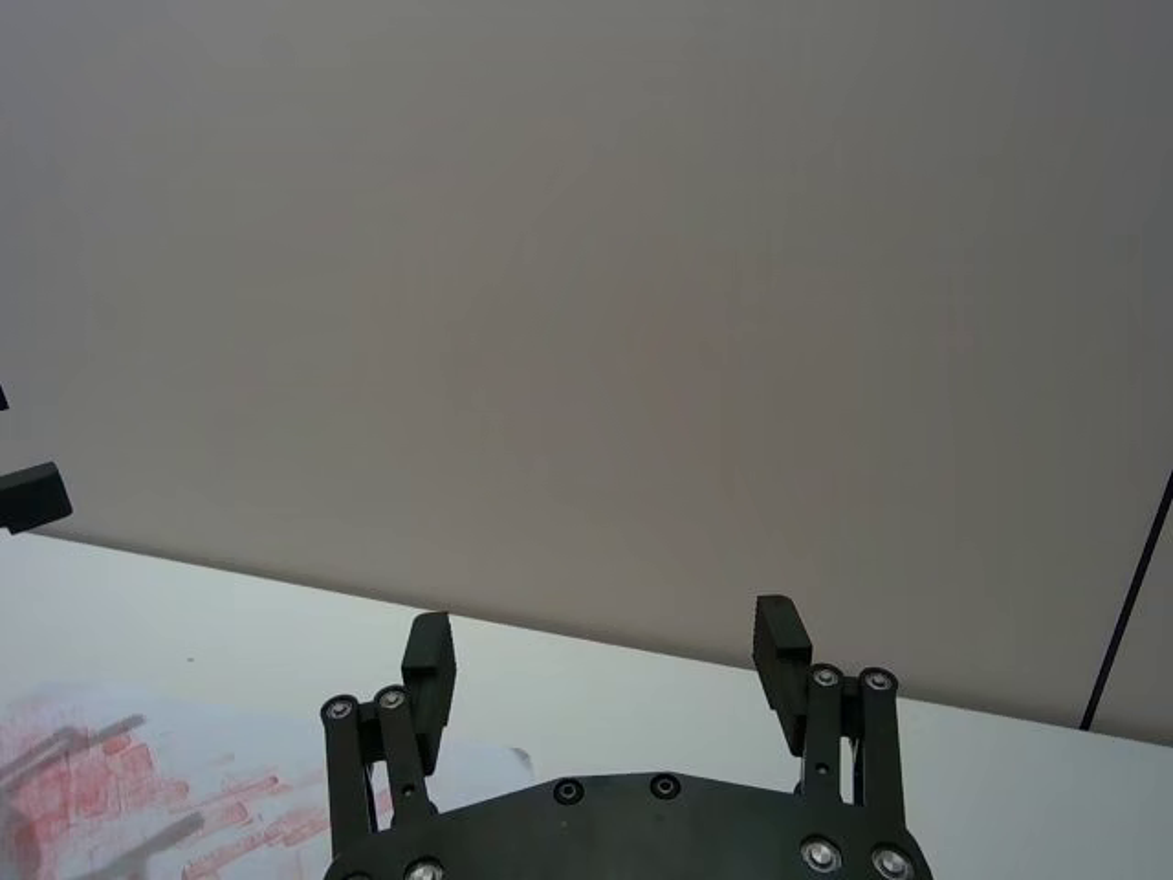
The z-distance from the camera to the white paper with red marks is 13.8 inches.
